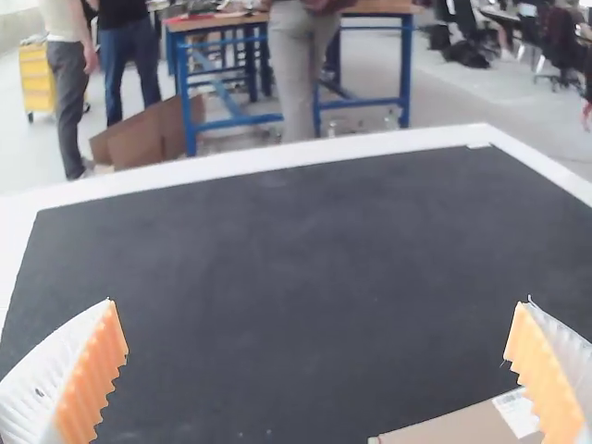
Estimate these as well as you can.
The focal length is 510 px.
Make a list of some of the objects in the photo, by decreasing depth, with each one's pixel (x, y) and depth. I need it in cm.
1. black bag: [439, 40], 599.9 cm
2. black bag: [462, 52], 571.8 cm
3. black office chair: [484, 41], 564.0 cm
4. blue metal workbench: [241, 55], 481.0 cm
5. yellow tool cart: [37, 78], 391.6 cm
6. brown cardboard box: [155, 134], 286.3 cm

